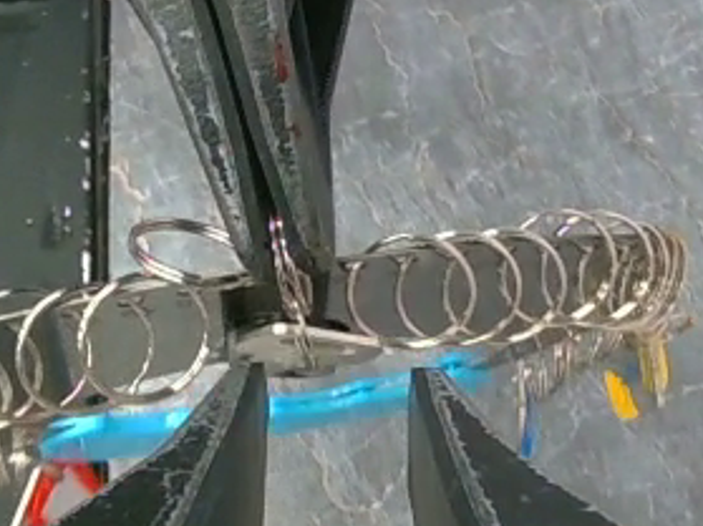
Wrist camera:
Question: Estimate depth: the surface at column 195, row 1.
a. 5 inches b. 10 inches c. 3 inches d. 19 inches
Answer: a

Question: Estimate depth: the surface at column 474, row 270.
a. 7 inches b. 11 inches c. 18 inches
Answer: a

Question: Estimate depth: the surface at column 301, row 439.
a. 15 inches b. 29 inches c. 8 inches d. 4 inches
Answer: a

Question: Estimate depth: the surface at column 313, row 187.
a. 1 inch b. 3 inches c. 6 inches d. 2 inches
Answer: c

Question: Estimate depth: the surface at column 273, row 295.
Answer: 6 inches

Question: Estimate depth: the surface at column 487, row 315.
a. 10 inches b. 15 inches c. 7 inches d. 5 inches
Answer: c

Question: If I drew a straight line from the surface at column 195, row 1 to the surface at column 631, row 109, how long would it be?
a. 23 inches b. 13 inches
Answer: b

